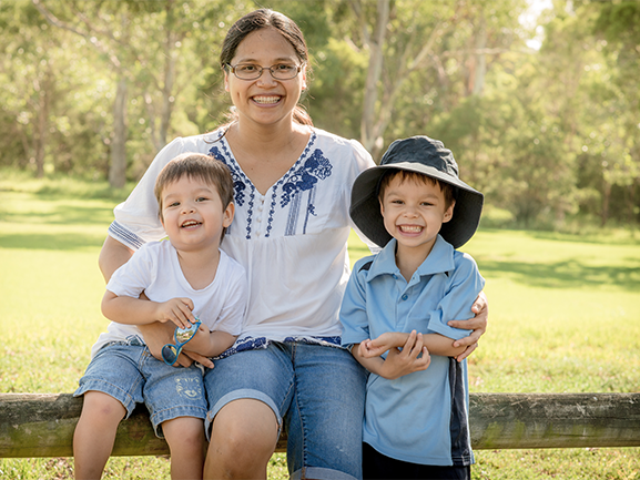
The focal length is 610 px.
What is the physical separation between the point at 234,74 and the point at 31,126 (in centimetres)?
3901

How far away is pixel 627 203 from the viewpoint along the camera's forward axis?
2847 centimetres

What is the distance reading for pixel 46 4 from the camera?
18665mm

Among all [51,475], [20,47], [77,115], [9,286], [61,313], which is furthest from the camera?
[77,115]

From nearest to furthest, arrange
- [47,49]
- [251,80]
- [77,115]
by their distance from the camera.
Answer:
[251,80]
[47,49]
[77,115]

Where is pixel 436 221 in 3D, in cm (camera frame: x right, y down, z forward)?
(44, -7, 231)

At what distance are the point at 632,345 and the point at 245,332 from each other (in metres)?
5.05

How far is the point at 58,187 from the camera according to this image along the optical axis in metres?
26.4

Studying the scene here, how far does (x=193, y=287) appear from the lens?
94.9 inches

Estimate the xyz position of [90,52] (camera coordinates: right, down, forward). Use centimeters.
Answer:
(-1087, -887, 2863)

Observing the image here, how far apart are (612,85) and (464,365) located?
64.7 feet

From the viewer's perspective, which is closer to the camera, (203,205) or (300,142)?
(203,205)

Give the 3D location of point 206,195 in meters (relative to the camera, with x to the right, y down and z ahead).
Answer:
(-0.45, -0.18, 2.43)

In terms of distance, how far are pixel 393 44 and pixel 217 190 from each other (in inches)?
828

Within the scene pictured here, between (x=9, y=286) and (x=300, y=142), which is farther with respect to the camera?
(x=9, y=286)

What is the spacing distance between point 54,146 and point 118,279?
40500 millimetres

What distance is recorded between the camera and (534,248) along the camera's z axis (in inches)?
604

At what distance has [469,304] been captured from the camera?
2.25m

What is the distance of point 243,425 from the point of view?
2039mm

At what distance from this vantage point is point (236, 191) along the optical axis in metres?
2.68

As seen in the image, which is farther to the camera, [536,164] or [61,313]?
[536,164]

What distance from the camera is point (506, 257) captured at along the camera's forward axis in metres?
13.4

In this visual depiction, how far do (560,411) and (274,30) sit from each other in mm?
2008
